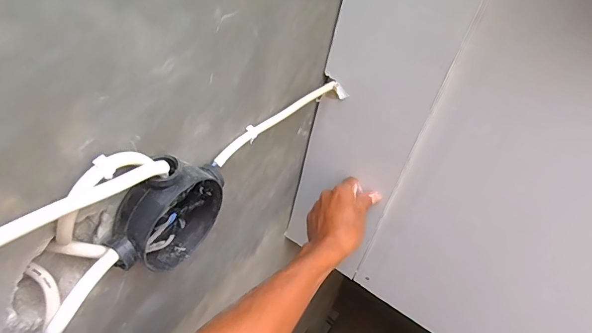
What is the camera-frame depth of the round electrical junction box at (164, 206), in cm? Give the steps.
Opposite edges: (200, 166), (127, 269)
Physical size across the view ~ 10.1 cm
Size in pixels = sqrt((200 - 127)**2 + (269 - 166)**2) = 126 px
Focal length ~ 400 px
Depth = focal length * physical size / size in pixels = 400 * 10.1 / 126 = 32.1 cm
